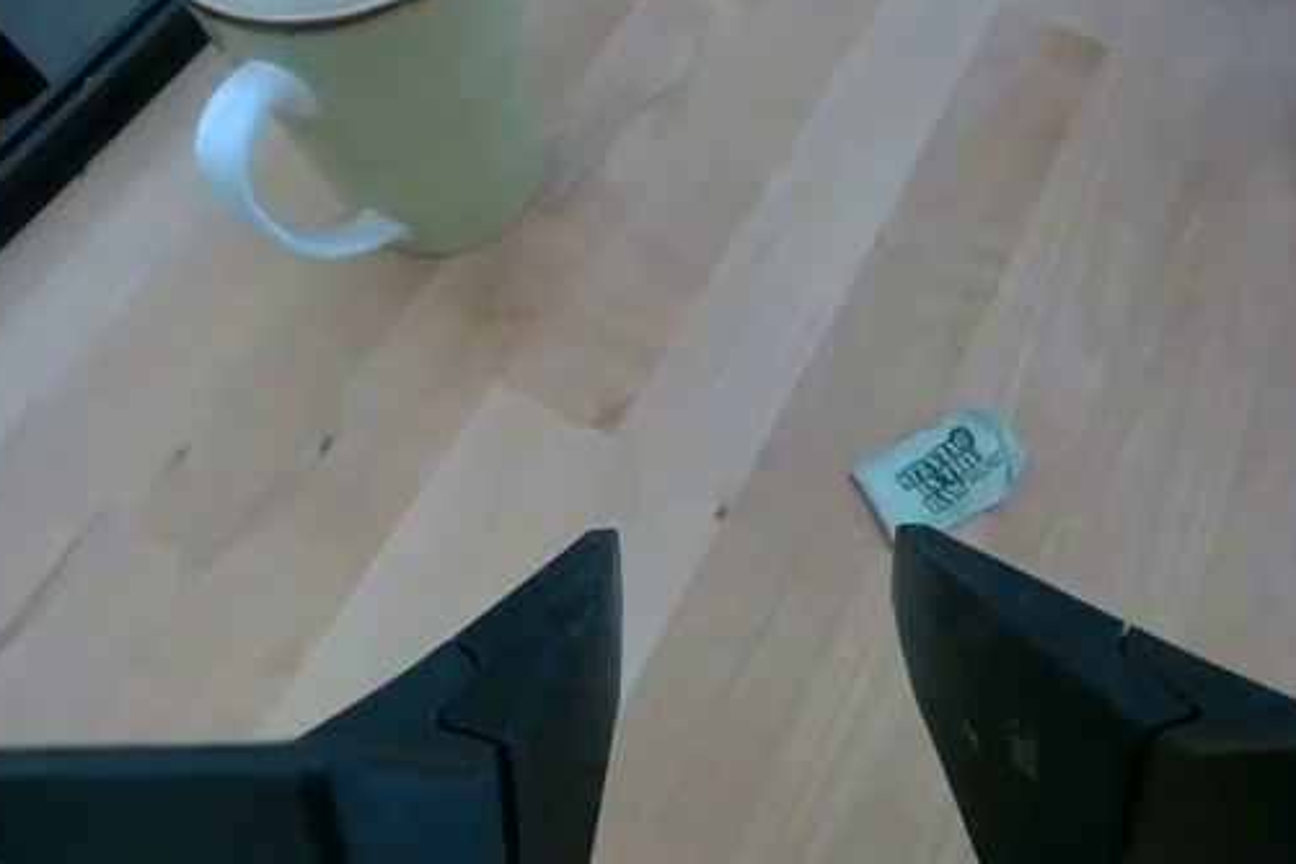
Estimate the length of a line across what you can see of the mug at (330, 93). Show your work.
Real span ≈ 9.8 cm
Edges: (214, 96), (529, 88)
Apparent span = sqrt((529 - 214)^2 + (96 - 88)^2) = 315 px
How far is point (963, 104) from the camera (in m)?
0.351
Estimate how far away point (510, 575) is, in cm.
27.7
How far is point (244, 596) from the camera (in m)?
0.277
